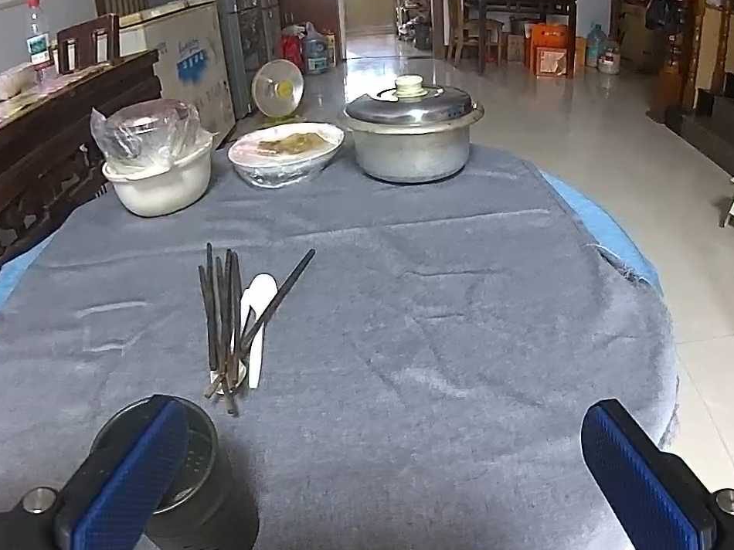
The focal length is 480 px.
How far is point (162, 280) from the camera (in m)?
0.523
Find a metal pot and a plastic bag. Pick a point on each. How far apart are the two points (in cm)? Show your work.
Metal pot: pixel (413, 128), depth: about 63.2 cm
Plastic bag: pixel (143, 139), depth: about 59.8 cm
Difference across the image: about 38.1 cm
Depth difference = 63.2 - 59.8 = 3.4 cm
Total distance = sqrt(difference across the image^2 + depth difference^2) = sqrt(38.1^2 + 3.4^2) = 38.3 cm
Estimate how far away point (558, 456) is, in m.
0.314
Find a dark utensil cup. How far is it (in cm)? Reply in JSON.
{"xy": [203, 522], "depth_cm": 21.7}
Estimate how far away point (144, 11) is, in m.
1.556
